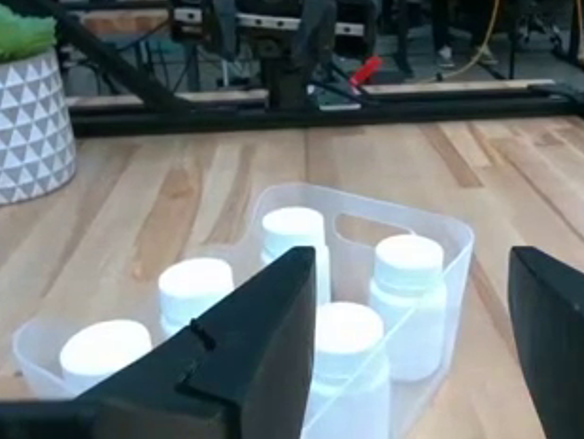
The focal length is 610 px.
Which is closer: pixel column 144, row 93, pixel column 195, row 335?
Pixel column 195, row 335
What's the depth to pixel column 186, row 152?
0.697 m
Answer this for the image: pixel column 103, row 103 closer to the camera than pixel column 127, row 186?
No
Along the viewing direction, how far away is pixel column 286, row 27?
0.555 m
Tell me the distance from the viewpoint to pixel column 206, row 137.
0.741 m
